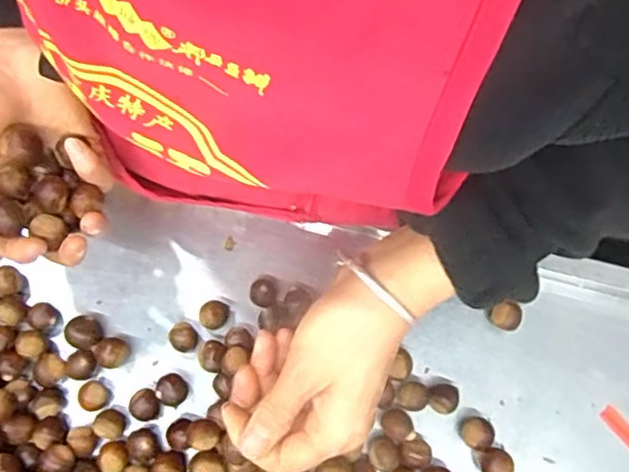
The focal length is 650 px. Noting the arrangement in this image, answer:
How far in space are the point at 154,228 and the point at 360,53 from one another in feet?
1.10

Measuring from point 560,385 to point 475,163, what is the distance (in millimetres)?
311

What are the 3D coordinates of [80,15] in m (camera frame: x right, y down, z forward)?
(-0.089, -0.084, 0.244)

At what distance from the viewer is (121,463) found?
44.5 centimetres

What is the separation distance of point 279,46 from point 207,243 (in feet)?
1.02

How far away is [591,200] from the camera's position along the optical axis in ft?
1.05

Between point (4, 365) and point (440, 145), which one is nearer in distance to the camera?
point (440, 145)

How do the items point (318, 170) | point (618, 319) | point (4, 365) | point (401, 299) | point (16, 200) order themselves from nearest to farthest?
point (318, 170) → point (401, 299) → point (16, 200) → point (4, 365) → point (618, 319)

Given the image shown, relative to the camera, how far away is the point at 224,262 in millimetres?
504

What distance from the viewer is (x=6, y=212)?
1.239 feet

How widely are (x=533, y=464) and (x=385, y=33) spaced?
0.40 m

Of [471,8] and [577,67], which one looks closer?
[471,8]

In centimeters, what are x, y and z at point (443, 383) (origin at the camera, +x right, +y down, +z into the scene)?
(9.6, 11.0, 49.5)

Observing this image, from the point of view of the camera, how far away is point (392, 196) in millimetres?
266

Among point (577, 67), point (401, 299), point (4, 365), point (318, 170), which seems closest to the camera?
point (577, 67)

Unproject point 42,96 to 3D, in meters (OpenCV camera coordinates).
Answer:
(-0.167, -0.086, 0.390)

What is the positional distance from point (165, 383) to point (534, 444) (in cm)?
27.5

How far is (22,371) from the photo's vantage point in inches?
18.20

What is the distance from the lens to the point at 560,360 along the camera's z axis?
508mm

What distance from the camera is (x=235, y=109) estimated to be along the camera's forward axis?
0.25 m

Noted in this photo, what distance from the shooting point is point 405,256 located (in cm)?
35.2

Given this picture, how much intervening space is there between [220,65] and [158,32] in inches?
0.94

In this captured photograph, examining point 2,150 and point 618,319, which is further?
point 618,319
